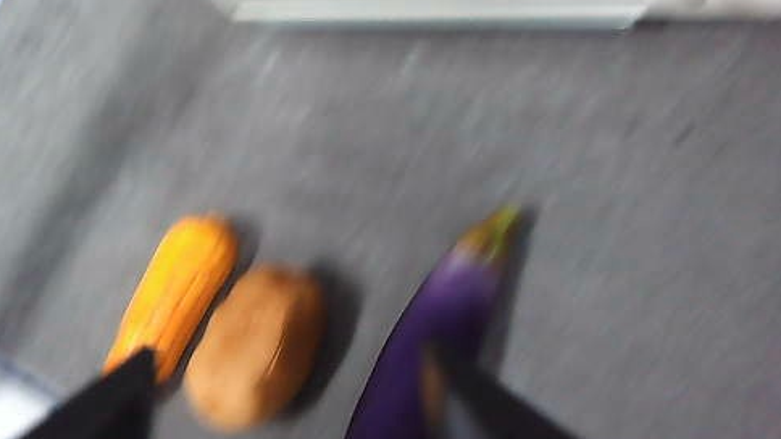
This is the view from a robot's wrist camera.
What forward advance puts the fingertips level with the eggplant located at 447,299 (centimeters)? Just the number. 19.5
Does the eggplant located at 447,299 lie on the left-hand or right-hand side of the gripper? right
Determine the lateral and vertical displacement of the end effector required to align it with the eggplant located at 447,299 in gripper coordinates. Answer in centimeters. right by 7.4 and down by 9.9
